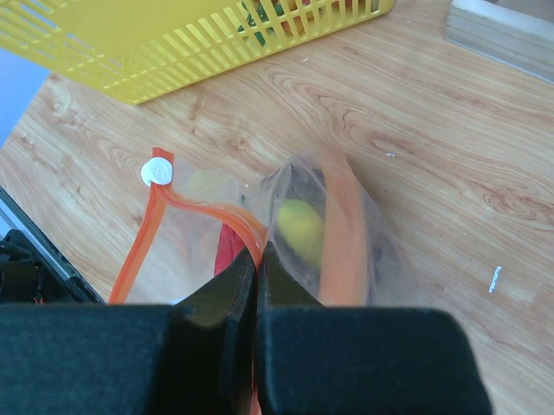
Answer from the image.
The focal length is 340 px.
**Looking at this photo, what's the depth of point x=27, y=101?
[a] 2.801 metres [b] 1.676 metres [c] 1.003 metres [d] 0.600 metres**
d

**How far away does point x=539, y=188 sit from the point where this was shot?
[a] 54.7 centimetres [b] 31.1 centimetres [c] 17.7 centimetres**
b

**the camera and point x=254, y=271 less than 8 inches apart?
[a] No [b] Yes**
b

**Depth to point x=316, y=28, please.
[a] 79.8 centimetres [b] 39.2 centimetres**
b

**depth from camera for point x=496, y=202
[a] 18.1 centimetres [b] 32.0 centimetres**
b

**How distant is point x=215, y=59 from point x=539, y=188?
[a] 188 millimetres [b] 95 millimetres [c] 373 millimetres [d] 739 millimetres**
c

